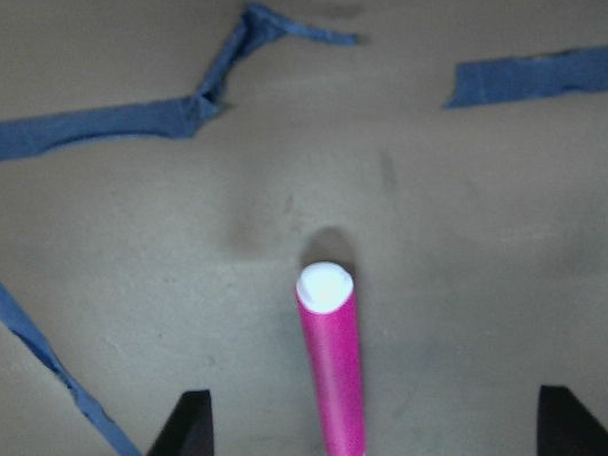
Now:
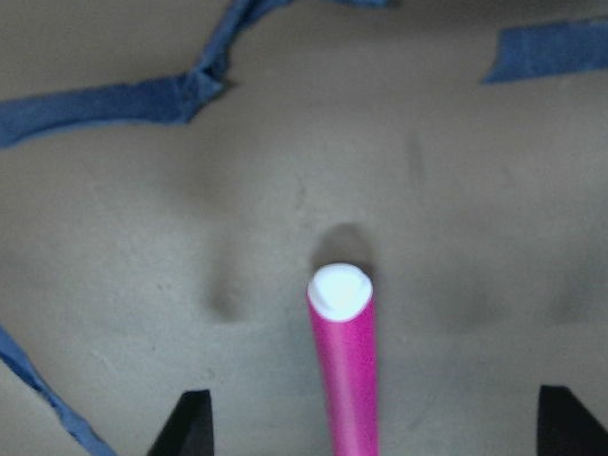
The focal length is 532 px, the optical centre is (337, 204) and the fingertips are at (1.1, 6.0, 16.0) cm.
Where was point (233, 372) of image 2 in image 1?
[231, 359]
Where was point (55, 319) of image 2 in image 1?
[73, 307]
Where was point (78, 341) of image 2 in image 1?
[93, 328]
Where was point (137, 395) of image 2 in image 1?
[145, 379]
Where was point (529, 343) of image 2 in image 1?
[500, 337]
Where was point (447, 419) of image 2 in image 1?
[428, 408]
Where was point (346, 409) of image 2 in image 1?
[332, 396]
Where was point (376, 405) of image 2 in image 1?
[360, 393]
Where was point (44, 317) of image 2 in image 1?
[63, 305]
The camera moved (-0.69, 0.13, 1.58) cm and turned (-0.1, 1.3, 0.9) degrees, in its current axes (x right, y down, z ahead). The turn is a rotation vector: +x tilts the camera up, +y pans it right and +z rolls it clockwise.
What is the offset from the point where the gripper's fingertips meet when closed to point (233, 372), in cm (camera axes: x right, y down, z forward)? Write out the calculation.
Same point in image 1: (231, 359)
Lens distortion: small
Without the rotation = (231, 359) rotated by (0.1, -1.3, -0.9) degrees = (221, 360)
Disparity in x = 221 − 233 = -12 px
Pixels from centre = 221 − 337 = -116 px
Depth = (focal length × move right − pixels from centre × move ahead) ÷ disparity = (532 × (-0.69) − (-116) × 1.58) ÷ (-12) = (-367.08 − (-183.28)) ÷ (-12) = -183.8 ÷ (-12) = 15.3 cm
Right of the camera = (x − centre x) × depth ÷ focal length = (233 − 337) × 15.3 ÷ 532 = -3.0 cm
Down from the camera = (y − centre y) × depth ÷ focal length = (372 − 204) × 15.3 ÷ 532 = 4.8 cm
Offset = (right, down, depth) − fingertips = (-3.0, 4.8, 15.3) − (1.1, 6.0, 16.0) = (-4.1, -1.2, -0.7) cm
Between the fingers? maybe
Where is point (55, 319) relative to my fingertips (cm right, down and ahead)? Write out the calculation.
Same point in image 1: (73, 307)
Lens distortion: small
Without the rotation = (73, 307) rotated by (0.1, -1.3, -0.9) degrees = (60, 312)
Disparity in y = 312 − 319 = -7 px, too small to triangulate
Depth ≈ 14.3 cm
Right of the camera = (x − centre x) × depth ÷ focal length = (55 − 337) × 14.3 ÷ 532 = -7.6 cm
Down from the camera = (y − centre y) × depth ÷ focal length = (319 − 204) × 14.3 ÷ 532 = 3.1 cm
Offset = (right, down, depth) − fingertips = (-7.6, 3.1, 14.3) − (1.1, 6.0, 16.0) = (-8.7, -2.9, -1.7) cm
Between the fingers? no
